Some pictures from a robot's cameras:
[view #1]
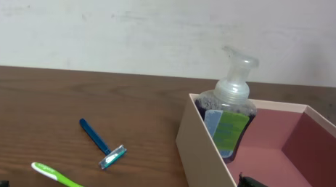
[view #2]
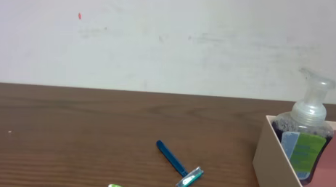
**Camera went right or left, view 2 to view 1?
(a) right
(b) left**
a

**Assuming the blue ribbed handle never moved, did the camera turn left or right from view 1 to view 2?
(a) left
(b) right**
a

